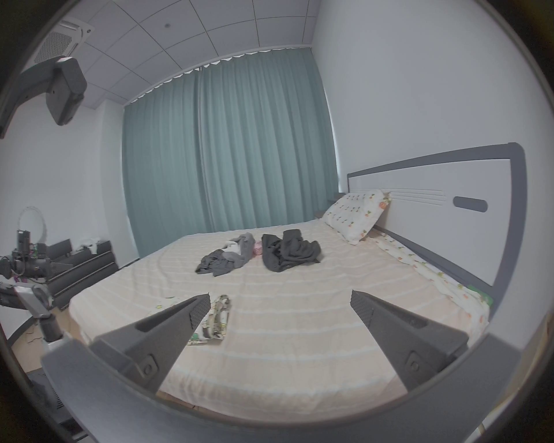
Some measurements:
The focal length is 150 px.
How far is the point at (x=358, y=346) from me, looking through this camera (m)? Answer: 0.26 meters
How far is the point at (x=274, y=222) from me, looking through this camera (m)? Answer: 1.86 meters
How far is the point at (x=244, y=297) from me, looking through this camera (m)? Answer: 0.51 meters
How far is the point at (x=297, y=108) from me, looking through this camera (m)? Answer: 1.58 meters
